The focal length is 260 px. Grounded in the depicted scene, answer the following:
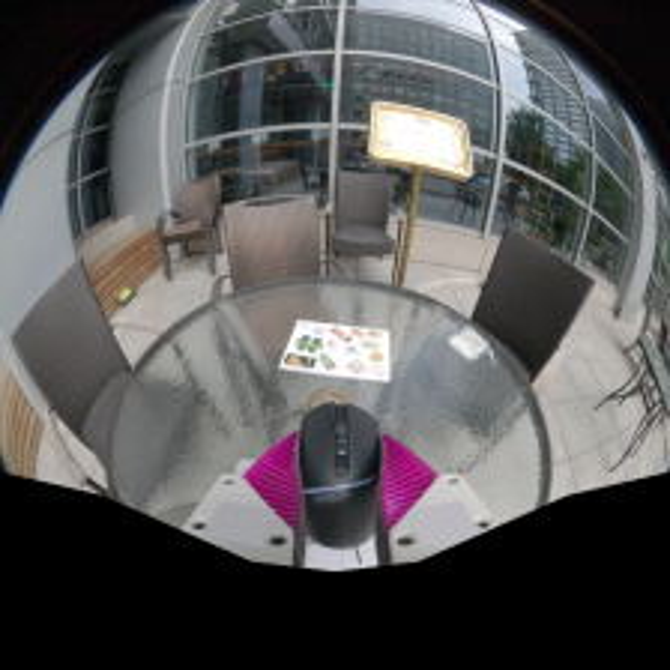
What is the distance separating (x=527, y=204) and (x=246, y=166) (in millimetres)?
3580

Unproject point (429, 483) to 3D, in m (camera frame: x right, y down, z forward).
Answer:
(0.039, 0.063, 0.092)

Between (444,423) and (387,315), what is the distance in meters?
0.313

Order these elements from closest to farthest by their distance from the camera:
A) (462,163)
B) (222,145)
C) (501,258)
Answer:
(462,163) → (501,258) → (222,145)

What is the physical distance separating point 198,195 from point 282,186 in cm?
99.9

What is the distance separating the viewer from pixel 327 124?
1.945 m

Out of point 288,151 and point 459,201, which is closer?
point 288,151

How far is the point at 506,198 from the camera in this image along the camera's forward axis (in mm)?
2355

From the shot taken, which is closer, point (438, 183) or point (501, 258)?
point (501, 258)

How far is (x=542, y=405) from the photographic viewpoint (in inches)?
50.72

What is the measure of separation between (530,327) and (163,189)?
3.404 m

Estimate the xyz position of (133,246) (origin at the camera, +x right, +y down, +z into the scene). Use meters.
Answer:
(-2.188, -0.943, 2.048)

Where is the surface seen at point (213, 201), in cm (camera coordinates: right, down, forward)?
(-127.0, -137.9, 225.9)

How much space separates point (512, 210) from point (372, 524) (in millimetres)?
3594

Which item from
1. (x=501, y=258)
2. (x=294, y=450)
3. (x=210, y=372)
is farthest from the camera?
(x=501, y=258)

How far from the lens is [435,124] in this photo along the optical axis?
0.746 m

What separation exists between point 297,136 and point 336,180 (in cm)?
83.1

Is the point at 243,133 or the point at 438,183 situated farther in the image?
the point at 438,183

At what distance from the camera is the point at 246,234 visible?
121.6 centimetres

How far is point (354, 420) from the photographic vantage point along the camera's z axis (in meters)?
0.139

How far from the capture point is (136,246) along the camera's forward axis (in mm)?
2093

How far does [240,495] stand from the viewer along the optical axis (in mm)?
83

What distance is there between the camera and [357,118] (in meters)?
1.944
